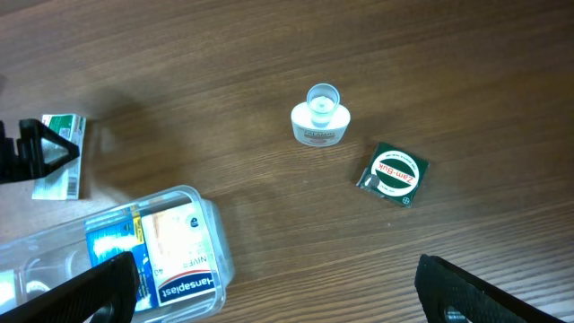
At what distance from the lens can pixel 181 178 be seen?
0.407 m

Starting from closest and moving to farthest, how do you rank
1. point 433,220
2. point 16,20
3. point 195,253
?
point 195,253
point 433,220
point 16,20

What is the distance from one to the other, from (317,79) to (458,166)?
0.735ft

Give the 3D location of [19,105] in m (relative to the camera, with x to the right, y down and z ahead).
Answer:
(-0.413, -0.086, 0.449)

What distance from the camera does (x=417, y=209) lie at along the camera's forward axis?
14.75 inches

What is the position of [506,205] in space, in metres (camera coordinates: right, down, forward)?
(0.283, 0.058, 0.367)

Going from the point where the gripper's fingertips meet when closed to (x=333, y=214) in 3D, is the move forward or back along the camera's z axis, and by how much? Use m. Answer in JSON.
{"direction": "forward", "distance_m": 0.287}

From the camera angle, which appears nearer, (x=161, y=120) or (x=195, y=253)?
(x=195, y=253)

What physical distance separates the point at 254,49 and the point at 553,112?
0.419 metres

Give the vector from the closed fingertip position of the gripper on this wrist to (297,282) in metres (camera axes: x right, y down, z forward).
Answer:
(0.017, 0.120, 0.275)

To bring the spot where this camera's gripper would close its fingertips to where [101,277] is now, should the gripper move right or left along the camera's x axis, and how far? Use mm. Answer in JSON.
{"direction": "left", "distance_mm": 47}

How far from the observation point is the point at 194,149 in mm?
413

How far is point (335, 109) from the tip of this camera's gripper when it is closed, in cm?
20.8

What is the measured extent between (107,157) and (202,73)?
18.6 cm

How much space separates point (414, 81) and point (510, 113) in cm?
13.2

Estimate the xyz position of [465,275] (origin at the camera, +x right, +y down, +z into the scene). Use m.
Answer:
(0.048, 0.030, 0.076)

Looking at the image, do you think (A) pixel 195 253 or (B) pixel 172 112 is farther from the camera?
(B) pixel 172 112

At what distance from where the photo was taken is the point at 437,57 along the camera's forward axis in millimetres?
410

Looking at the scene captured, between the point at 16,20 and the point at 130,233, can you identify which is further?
the point at 16,20

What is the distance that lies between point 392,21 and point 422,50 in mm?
63

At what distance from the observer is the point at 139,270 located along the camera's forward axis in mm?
343

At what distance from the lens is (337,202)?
0.384 metres

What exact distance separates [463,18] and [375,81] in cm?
16.1

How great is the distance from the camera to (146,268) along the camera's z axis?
0.343m

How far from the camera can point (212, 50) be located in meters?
0.439

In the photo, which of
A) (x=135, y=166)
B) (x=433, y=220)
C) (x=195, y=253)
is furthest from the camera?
(x=135, y=166)

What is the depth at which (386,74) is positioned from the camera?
0.412 metres
